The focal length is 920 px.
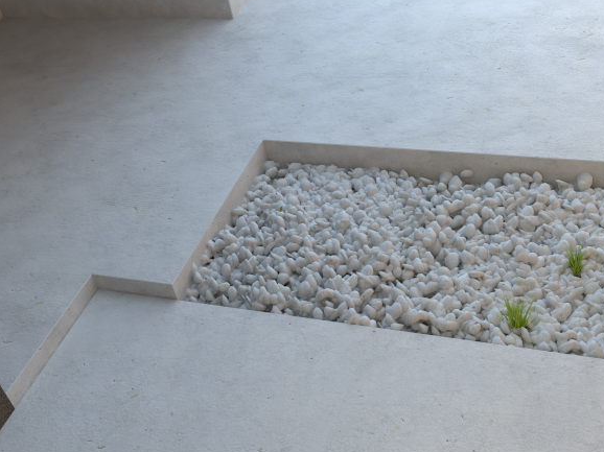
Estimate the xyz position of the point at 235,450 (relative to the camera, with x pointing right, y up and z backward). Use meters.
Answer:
(-0.16, -0.54, -2.20)

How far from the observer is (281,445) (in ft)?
7.16

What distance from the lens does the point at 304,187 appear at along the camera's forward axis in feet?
9.80

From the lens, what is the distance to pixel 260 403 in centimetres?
230

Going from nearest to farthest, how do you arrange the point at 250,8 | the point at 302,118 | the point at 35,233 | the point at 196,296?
the point at 196,296
the point at 35,233
the point at 302,118
the point at 250,8

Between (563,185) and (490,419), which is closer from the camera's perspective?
(490,419)

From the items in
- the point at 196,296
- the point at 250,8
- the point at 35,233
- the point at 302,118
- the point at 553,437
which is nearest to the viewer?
the point at 553,437

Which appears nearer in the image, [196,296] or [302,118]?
[196,296]

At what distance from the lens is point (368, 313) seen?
2.49m

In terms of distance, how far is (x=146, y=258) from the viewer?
273cm

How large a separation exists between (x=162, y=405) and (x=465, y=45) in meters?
1.74

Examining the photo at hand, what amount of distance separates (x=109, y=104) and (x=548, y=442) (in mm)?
2113

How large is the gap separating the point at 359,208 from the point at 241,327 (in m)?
0.59

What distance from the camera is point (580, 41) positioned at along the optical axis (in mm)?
3218

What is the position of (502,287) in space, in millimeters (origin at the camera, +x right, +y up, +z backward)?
(540, -167, -2488)

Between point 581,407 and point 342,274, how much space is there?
81 cm

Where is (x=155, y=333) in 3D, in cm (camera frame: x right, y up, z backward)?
(-41, -30, -256)

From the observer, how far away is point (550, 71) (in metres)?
3.11

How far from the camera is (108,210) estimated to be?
296 cm

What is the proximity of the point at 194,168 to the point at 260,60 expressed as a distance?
663 mm

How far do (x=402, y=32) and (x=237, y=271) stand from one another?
1246 millimetres

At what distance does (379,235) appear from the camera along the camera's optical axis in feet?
8.87

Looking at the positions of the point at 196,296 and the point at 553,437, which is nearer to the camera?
the point at 553,437
